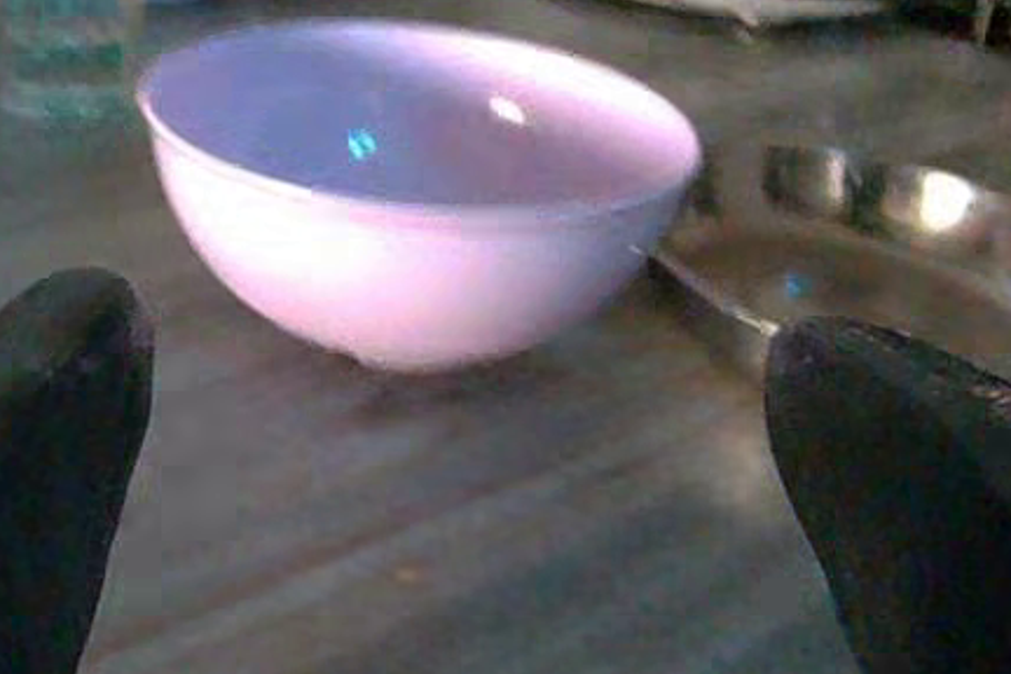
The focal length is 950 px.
Prompt: the bowl at (483, 174), width
Response: 4.5 inches

